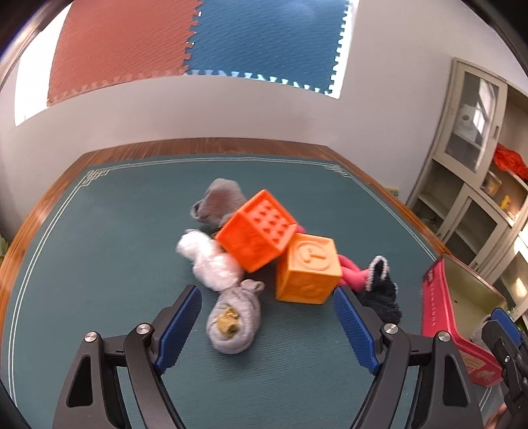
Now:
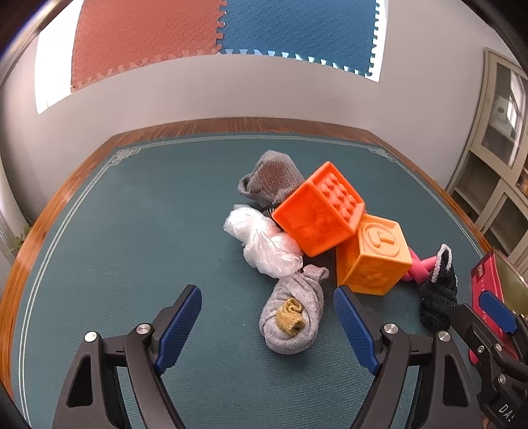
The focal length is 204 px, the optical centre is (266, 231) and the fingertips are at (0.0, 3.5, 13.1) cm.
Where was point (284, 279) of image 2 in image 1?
[224, 292]
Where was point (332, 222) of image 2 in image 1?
[263, 243]
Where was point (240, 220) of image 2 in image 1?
[188, 243]
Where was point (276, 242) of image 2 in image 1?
[217, 261]
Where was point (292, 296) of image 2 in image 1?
[229, 306]
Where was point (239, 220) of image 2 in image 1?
[188, 243]
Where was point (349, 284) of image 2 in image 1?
[287, 294]
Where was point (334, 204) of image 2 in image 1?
[264, 229]
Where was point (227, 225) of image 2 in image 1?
[178, 248]
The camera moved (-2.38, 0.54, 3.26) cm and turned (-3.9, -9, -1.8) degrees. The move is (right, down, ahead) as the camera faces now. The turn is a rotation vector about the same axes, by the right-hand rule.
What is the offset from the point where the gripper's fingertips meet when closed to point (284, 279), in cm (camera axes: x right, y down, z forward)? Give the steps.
Same point in image 1: (224, 292)
Lens distortion: too large to triangulate
Depth by eye ≈ 14.3 cm
Right of the camera = (x − centre x) × depth / focal length = (284 − 266) × 14.3 / 204 = 1.3 cm
Down from the camera = (y − centre y) × depth / focal length = (279 − 231) × 14.3 / 204 = 3.4 cm
From the fingertips = (right, down, depth) − fingertips = (1.3, 3.4, 14.3) − (0.0, 3.5, 13.1) = (1.3, -0.1, 1.2) cm
Is that point where the fingertips would close? maybe
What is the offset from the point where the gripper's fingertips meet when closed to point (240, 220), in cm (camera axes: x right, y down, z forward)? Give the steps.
Same point in image 1: (188, 243)
Lens distortion: too large to triangulate
Depth by eye ≈ 17.1 cm
Right of the camera = (x − centre x) × depth / focal length = (240 − 266) × 17.1 / 204 = -2.2 cm
Down from the camera = (y − centre y) × depth / focal length = (220 − 231) × 17.1 / 204 = -0.9 cm
From the fingertips = (right, down, depth) − fingertips = (-2.2, -0.9, 17.1) − (0.0, 3.5, 13.1) = (-2.2, -4.4, 4.0) cm
Is that point where the fingertips would close? no
